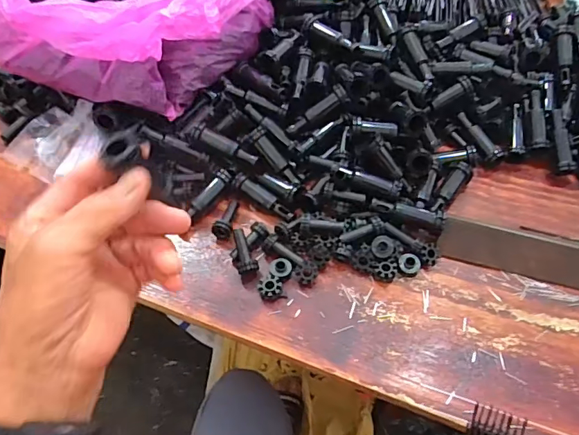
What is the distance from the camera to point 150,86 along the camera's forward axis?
17.90 inches

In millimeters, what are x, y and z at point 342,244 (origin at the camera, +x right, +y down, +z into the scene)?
(47, 23, 404)

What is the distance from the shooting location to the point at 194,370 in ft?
3.59

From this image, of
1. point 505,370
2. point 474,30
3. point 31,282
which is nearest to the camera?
point 31,282

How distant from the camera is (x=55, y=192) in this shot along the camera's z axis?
289 mm

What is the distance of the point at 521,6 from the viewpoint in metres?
0.60

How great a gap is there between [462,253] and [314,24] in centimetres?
28.1

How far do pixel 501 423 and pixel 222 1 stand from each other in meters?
0.40

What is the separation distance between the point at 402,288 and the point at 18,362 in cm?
27.6

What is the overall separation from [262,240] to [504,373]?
22.5 cm

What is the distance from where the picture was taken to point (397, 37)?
0.49 meters

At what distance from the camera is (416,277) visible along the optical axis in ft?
1.32

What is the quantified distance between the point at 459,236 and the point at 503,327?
0.08 metres

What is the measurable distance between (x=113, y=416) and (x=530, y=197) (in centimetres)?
94.4

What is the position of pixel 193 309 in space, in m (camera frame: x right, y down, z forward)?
(-0.076, 0.075, 0.393)

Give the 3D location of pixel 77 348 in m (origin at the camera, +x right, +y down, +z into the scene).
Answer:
(-0.111, 0.070, 0.260)

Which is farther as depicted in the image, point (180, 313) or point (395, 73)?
point (395, 73)

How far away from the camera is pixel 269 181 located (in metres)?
0.46

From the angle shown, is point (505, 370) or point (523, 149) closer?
point (505, 370)

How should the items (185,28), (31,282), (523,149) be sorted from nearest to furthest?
(31,282), (185,28), (523,149)

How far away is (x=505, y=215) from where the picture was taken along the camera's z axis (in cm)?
43.9

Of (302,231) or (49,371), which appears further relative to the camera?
(302,231)

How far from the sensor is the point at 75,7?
411 mm
